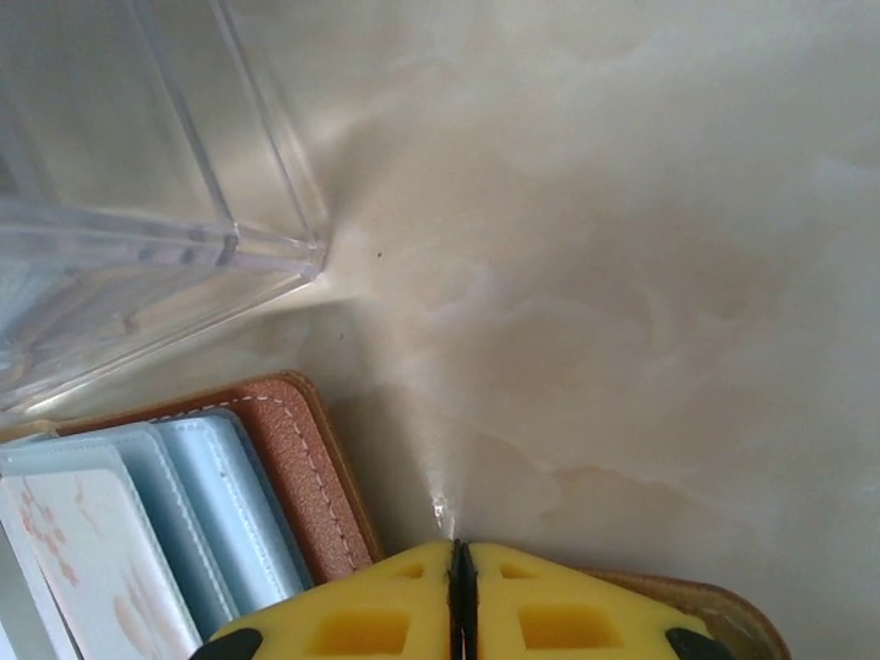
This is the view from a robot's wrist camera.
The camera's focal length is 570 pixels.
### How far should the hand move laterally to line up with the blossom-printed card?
Left 64 mm

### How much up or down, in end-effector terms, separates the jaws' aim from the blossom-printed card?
Up 6 mm

